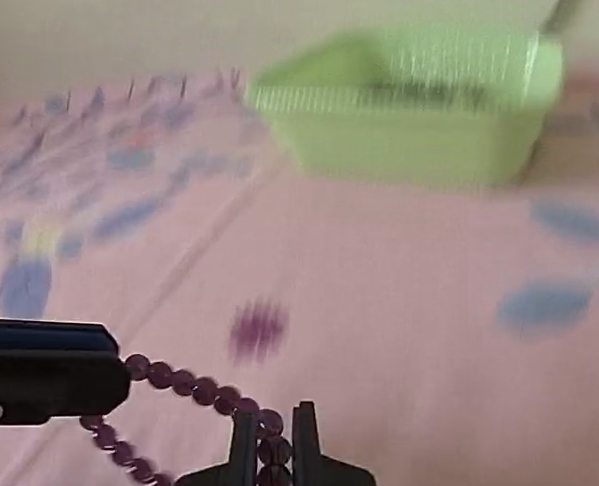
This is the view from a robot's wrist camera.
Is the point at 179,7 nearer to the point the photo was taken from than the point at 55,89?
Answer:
yep
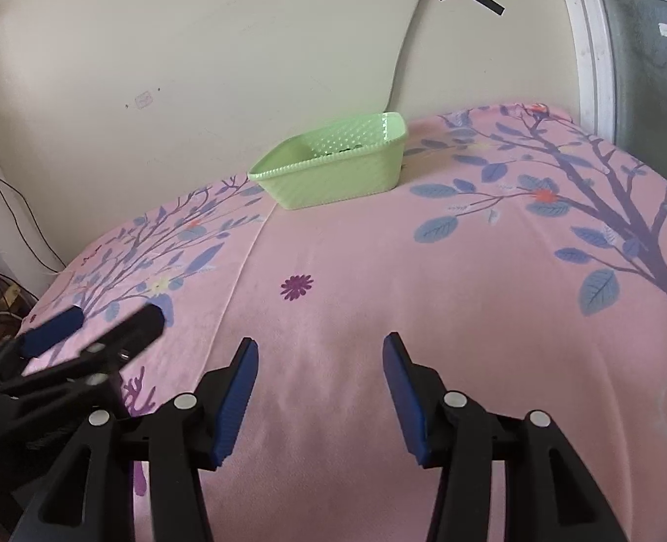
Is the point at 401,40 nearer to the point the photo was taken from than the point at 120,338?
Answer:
nope
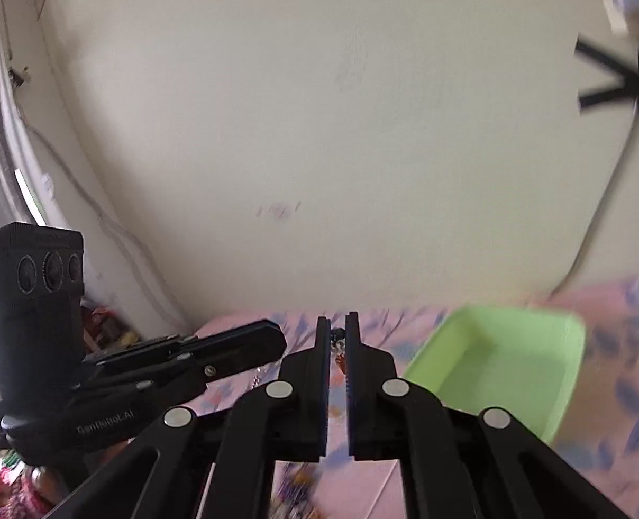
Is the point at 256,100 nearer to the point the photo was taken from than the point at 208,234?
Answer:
yep
